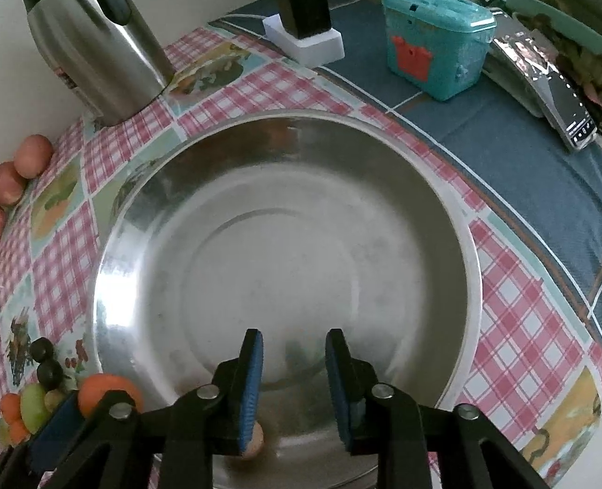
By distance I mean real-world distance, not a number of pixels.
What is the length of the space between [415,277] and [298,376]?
0.085 m

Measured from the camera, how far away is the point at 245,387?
79mm

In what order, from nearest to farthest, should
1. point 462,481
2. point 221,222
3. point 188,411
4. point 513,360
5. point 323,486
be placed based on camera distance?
point 462,481
point 188,411
point 323,486
point 513,360
point 221,222

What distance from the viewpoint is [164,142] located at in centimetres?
24.7

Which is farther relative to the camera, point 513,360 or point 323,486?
point 513,360

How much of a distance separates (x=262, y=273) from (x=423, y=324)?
0.326 ft

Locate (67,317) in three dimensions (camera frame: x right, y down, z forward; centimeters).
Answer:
(-21.5, 6.4, 19.4)

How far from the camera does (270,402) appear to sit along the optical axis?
14.4cm

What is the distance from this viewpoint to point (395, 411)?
6.5 centimetres

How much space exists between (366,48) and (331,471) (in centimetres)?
36.1

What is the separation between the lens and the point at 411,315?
0.146 m

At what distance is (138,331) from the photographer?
0.171 metres

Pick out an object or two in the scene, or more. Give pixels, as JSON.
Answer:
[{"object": "small tan fruit", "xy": [254, 445]}]

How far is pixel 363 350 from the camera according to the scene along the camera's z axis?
0.147 meters

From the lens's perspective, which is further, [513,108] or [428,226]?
[513,108]

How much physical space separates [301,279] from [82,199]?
262 mm

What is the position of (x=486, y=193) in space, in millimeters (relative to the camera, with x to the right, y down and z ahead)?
(130, -38, 169)

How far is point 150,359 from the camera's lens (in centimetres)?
16.3
